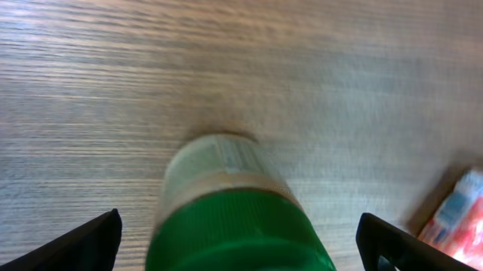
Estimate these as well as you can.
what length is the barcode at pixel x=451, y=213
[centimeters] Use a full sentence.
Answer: The span of the barcode at pixel x=451, y=213 along its longest direction is 2.7 centimeters.
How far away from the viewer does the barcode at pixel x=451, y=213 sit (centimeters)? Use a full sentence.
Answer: The image puts the barcode at pixel x=451, y=213 at a depth of 18.3 centimeters.
